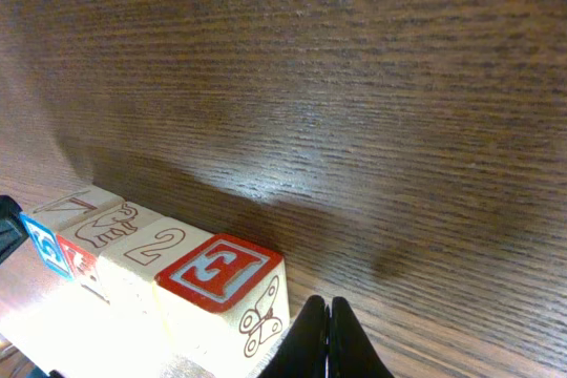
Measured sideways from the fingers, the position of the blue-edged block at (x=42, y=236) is 5 in to the left.
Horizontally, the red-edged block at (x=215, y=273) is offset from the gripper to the left.
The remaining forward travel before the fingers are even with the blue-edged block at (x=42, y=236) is 2 in.
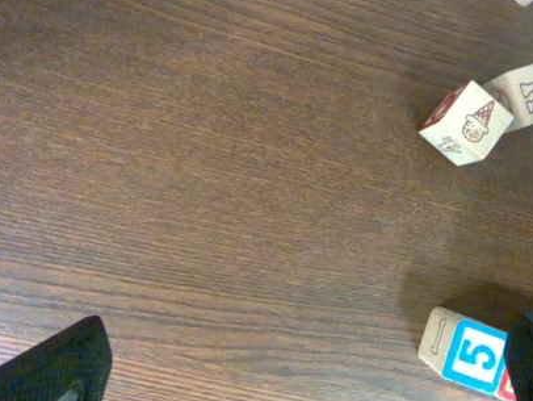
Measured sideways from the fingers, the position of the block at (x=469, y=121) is 3 in to the right.
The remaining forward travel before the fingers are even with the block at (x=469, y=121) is 5 in.
